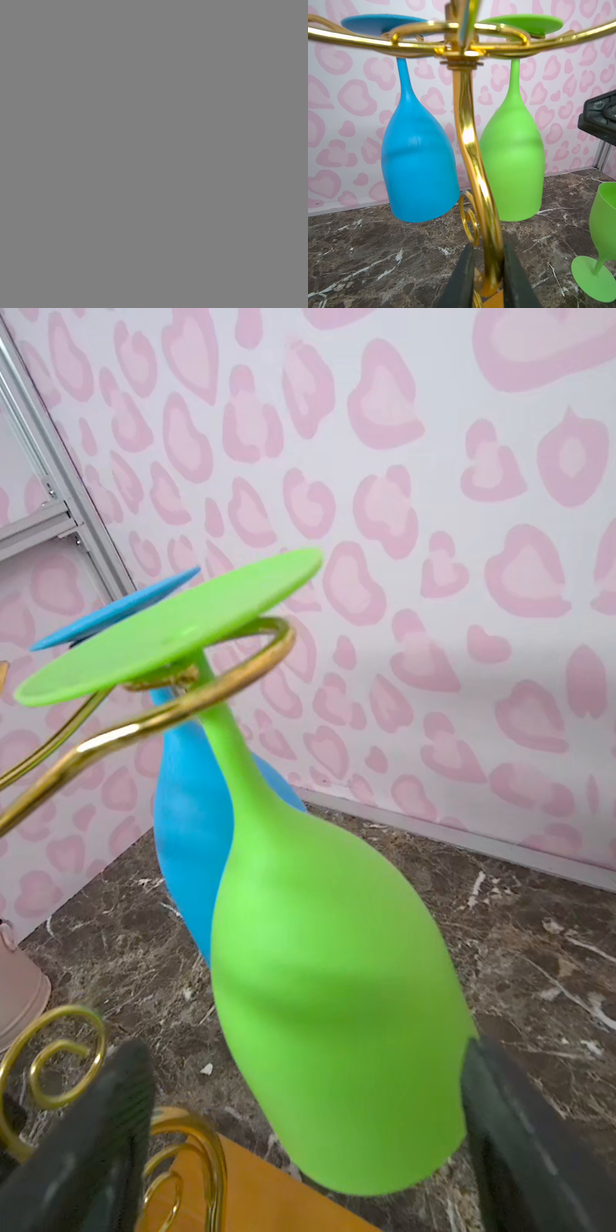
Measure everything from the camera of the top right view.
**Question:** Relative to the gripper, how far over to the left or right is the post seen at x=467, y=134 (mm)?
**Answer:** 8 millimeters to the left.

**Question:** By how much should the gripper move forward to bring its tips level with the post seen at x=467, y=134 (mm)?
**Answer:** 19 millimeters.

**Question:** Looking at this wrist-camera photo, should the end effector go up or down to be pointed right at the post seen at x=467, y=134?
**Answer:** Up.

